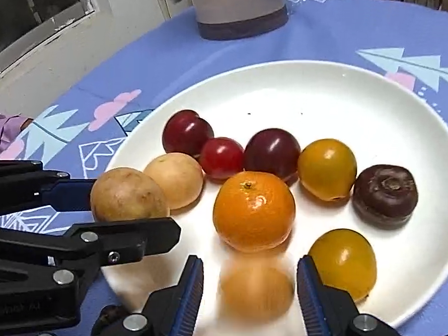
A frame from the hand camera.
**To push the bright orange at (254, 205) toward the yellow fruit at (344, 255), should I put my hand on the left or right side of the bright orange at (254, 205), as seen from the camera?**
left

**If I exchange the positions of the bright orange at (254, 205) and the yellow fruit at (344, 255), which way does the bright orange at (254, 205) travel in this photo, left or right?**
right

